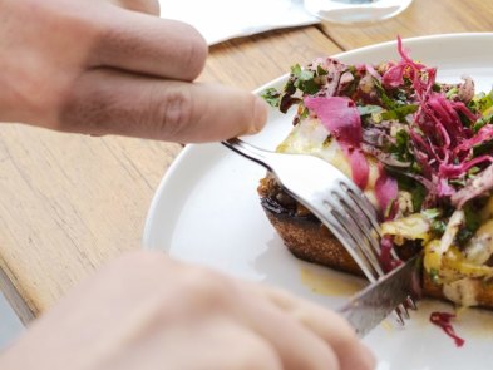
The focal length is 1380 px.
Camera-to-toasted bread slice range? Roughly is fine.
Seen from the camera, the toasted bread slice lies at a depth of 53 centimeters.
Need depth of the toastie topping from the camera. Roughly is fine.
The toastie topping lies at roughly 53 centimeters from the camera.
Quick one: depth of the metal fork? Roughly is fine.
The distance from the camera to the metal fork is 52 centimeters.
Which one is more in the foreground, the point at column 487, row 261 or the point at column 104, row 198?
Of the point at column 487, row 261 and the point at column 104, row 198, the camera is closer to the point at column 487, row 261.
Give me the range from the camera to the point at column 142, row 259. Roughly is fine.
From the lens, the point at column 142, row 259 is about 36 centimeters away.
What's the camera depth reading for the point at column 405, row 133? Roughly is fine.
The camera sees the point at column 405, row 133 at a depth of 54 centimeters.
Between the toasted bread slice at column 484, row 294 and the metal fork at column 328, row 203, how far is it? Roughly is fine.
The real-world distance between the metal fork at column 328, row 203 and the toasted bread slice at column 484, row 294 is approximately 7 centimeters.
